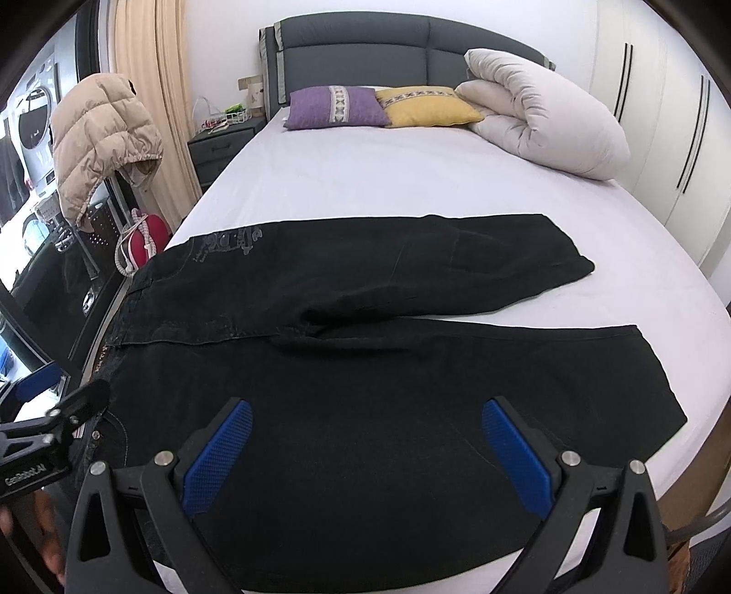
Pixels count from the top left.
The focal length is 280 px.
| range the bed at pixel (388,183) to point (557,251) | 36.3 cm |
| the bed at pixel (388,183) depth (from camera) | 54.9 cm |
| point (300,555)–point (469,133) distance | 135.1 cm |
